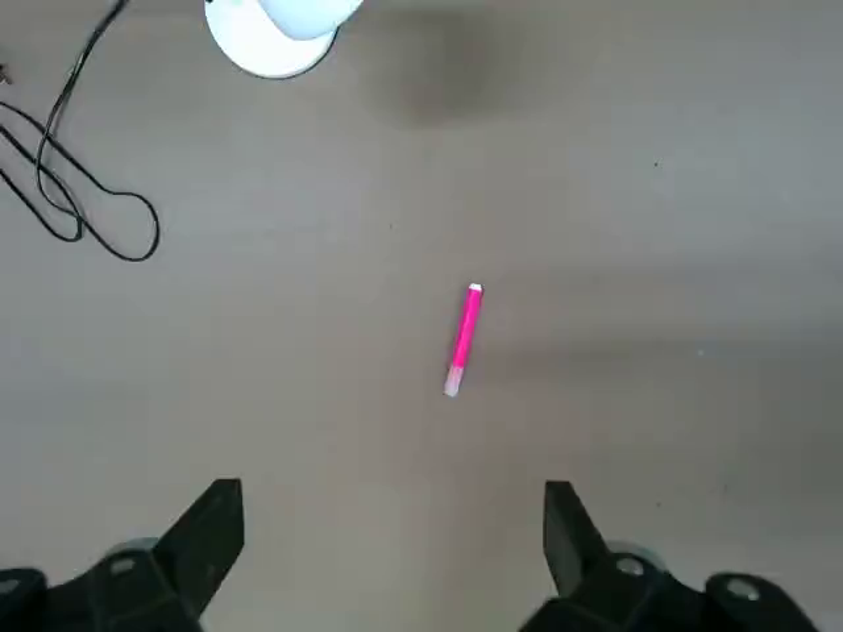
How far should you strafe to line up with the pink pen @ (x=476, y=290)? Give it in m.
Right 0.059m
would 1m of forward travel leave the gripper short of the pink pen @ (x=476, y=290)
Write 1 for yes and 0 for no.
0
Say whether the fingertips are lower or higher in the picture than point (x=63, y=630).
Higher
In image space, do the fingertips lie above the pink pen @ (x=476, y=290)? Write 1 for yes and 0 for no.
0
